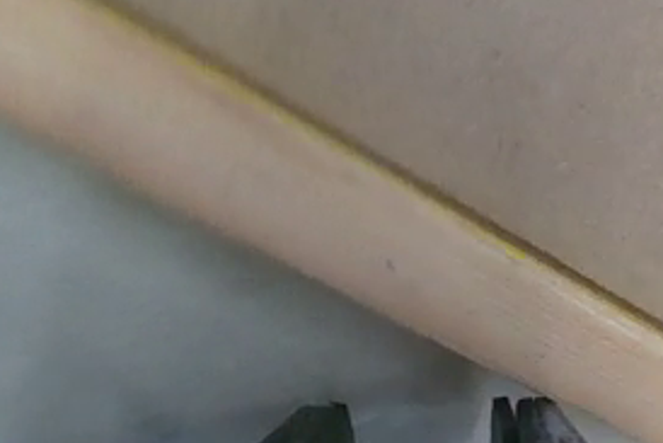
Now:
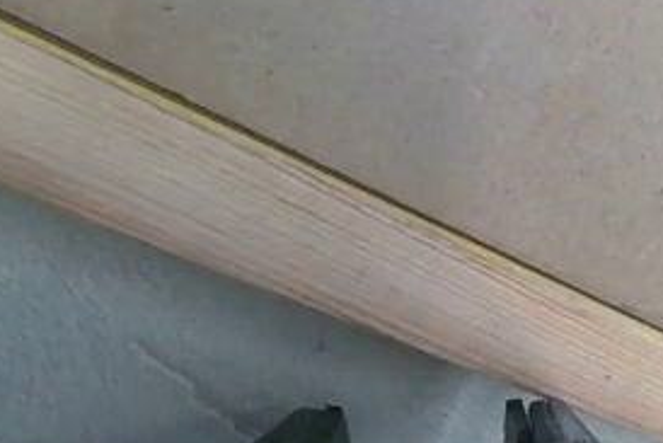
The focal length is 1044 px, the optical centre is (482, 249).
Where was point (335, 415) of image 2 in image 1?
on the gripper
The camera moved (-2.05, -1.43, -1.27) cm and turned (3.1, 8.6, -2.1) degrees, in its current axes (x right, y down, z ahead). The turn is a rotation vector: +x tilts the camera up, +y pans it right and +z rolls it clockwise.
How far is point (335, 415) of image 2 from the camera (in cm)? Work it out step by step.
Match in image 1: it moves with the camera, so can't triangulate
Estimated depth ≈ 14.3 cm
